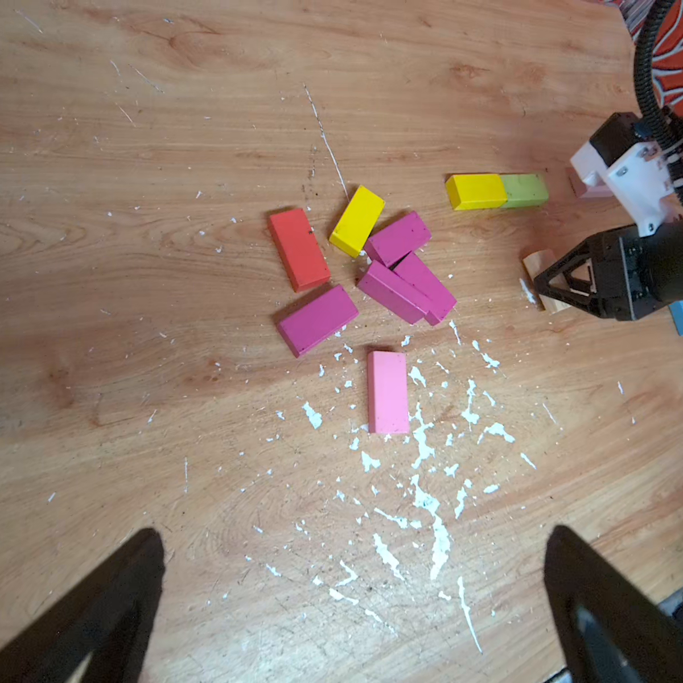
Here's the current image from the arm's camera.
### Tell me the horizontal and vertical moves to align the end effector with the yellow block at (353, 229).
0.1 cm right and 1.3 cm up

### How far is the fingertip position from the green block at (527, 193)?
41.0 cm

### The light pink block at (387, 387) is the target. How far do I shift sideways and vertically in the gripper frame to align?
2.7 cm right and 8.5 cm down

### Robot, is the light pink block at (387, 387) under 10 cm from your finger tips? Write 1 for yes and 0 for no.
0

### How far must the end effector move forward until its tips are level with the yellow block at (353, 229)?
26.8 cm

